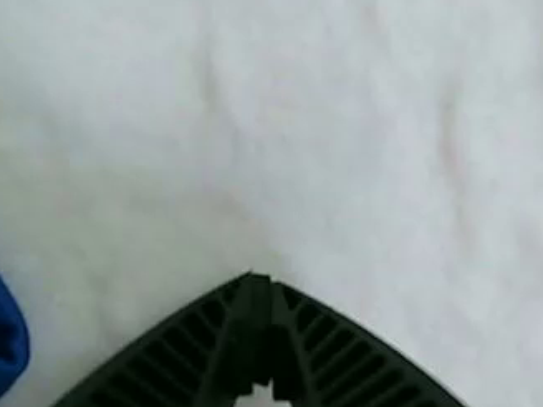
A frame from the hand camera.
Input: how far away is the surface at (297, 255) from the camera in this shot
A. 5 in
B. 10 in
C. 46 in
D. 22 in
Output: A
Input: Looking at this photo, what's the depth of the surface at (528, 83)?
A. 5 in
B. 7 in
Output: A
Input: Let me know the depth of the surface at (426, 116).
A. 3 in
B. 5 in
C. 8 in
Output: B
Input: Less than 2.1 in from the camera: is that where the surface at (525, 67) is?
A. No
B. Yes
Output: A
